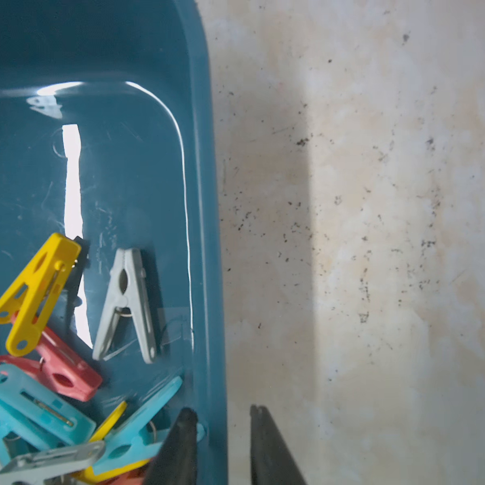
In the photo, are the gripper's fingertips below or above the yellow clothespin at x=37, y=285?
Below.
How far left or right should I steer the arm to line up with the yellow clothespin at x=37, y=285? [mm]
Left by 91 millimetres.
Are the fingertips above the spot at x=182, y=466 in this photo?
Yes.
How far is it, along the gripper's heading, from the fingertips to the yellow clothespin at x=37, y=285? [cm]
4.7 centimetres.
